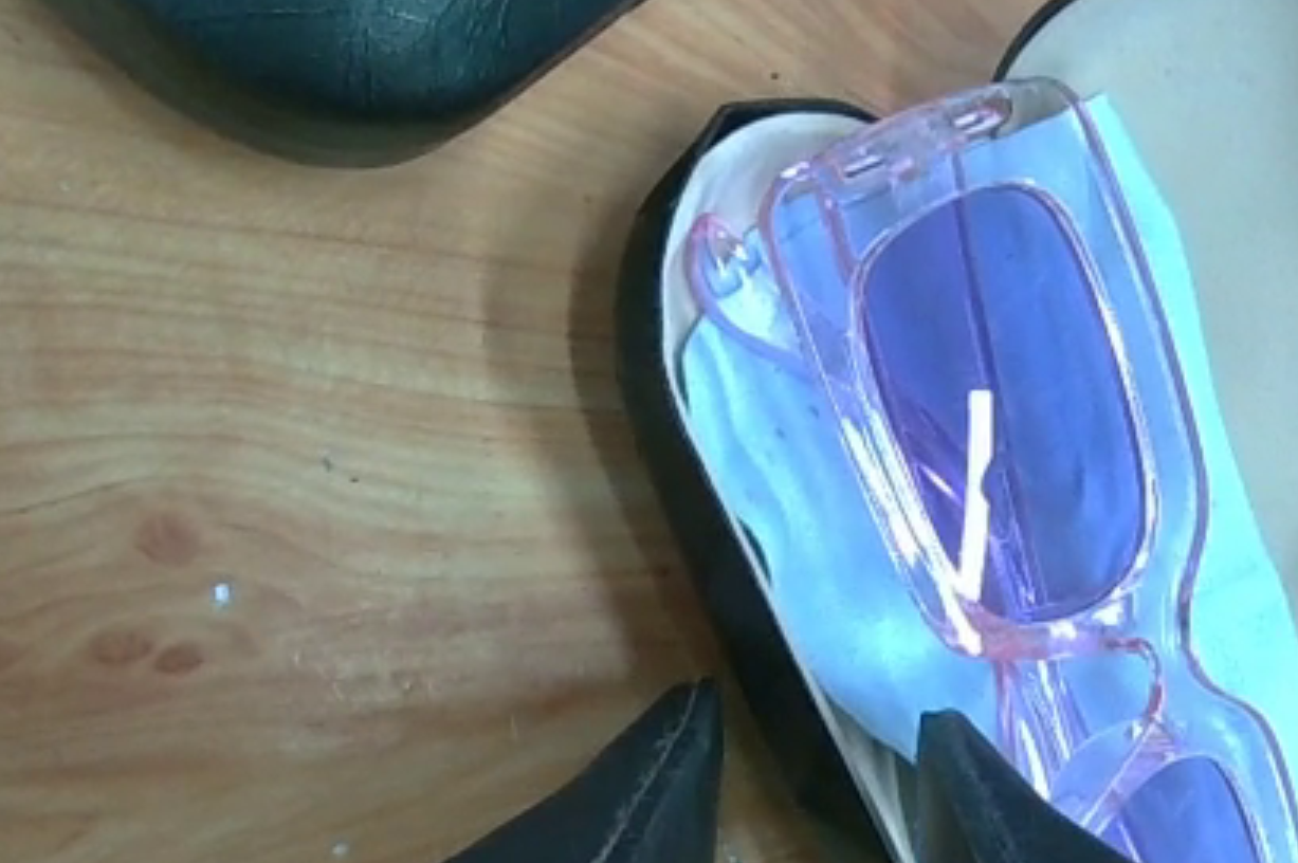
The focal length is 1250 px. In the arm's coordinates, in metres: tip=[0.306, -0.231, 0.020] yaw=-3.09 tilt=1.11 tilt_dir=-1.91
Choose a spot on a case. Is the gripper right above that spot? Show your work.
Case: pixel (1296, 52)
Going straight down, the gripper lands at: (806, 726)
Error right in the image ≈ 0.042 m
Error up in the image ≈ 0.084 m
Image right, in the arm's axes = (cos(yaw), sin(yaw)) = (cos(-3.09), sin(-3.09)) = (-0.999, -0.052)
Image up, in the arm's axes = (-sin(yaw), cos(yaw)) = (0.052, -0.999)
Move = error right · image right + error up · image up = 0.042 · (-0.999, -0.052) + 0.084 · (0.052, -0.999) = (-0.038, -0.086) m
New position = tip + move = (0.306, -0.231) + (-0.038, -0.086) = (0.268, -0.317) m
Length of the move = √((-0.038)² + (-0.086)²) = 0.094 m
Lined up (within 0.02 m)? 0.094 ≥ 0.02, so no
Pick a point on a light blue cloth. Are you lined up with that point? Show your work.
Light blue cloth: pixel (763, 420)
Going straight down, the gripper lands at: (806, 726)
Error right in the image ≈ -0.016 m
Error up in the image ≈ 0.033 m
Image right, in the arm's axes = (cos(yaw), sin(yaw)) = (cos(-3.09), sin(-3.09)) = (-0.999, -0.052)
Image up, in the arm's axes = (-sin(yaw), cos(yaw)) = (0.052, -0.999)
Move = error right · image right + error up · image up = -0.016 · (-0.999, -0.052) + 0.033 · (0.052, -0.999) = (0.018, -0.032) m
New position = tip + move = (0.306, -0.231) + (0.018, -0.032) = (0.324, -0.263) m
Length of the move = √(0.018² + (-0.032)²) = 0.037 m
Lined up (within 0.02 m)? 0.037 ≥ 0.02, so no
